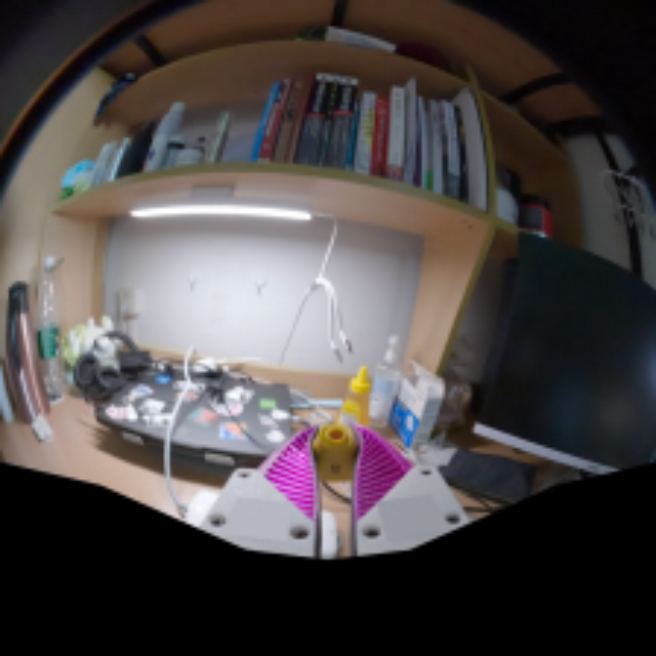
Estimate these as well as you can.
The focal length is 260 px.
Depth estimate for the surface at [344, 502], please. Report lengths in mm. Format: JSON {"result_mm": 311}
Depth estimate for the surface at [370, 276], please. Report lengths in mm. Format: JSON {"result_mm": 750}
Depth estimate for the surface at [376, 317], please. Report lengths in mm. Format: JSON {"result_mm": 781}
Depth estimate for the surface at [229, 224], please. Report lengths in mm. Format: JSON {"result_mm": 665}
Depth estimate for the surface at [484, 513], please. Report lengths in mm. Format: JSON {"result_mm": 262}
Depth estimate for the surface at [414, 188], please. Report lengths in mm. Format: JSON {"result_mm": 318}
